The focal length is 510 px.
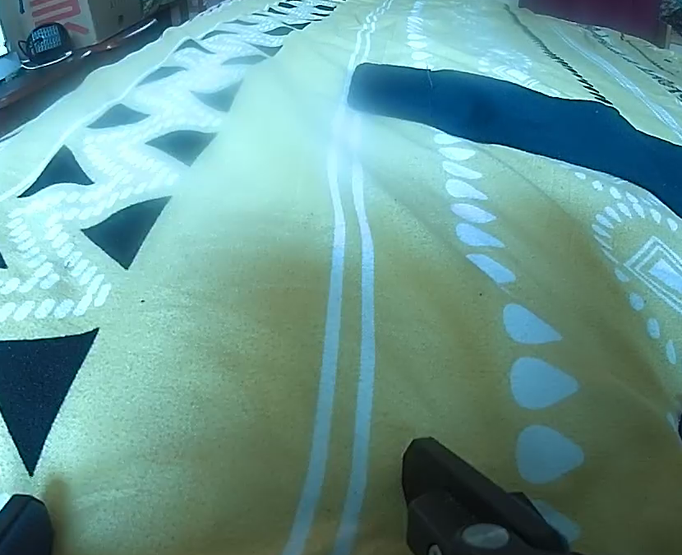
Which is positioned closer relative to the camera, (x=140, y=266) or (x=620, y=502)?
(x=620, y=502)

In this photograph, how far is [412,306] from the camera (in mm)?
160

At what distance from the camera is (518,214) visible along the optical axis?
0.207 m

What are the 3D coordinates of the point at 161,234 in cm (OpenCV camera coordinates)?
(-6.2, -1.7, 17.5)

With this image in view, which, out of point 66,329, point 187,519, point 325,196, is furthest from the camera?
point 325,196

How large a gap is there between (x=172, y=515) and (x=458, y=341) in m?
0.094

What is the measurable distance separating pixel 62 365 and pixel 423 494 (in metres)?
0.103

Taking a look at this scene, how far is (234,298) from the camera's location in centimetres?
15.3

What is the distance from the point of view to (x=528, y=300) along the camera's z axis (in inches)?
6.64

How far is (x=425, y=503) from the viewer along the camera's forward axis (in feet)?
0.306

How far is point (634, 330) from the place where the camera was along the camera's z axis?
164mm

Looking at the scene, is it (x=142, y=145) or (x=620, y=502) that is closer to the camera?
(x=620, y=502)

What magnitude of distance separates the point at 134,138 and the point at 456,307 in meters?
0.172

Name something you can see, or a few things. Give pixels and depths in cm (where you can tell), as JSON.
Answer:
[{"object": "dark navy garment", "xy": [599, 163]}, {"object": "yellow patterned blanket", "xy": [188, 376], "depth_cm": 12.9}]

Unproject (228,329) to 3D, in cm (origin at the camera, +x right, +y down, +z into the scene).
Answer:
(-3.2, 1.4, 14.3)

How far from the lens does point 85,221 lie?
0.591 ft

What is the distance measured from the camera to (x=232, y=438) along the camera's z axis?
0.118m

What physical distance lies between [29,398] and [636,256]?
0.229 m
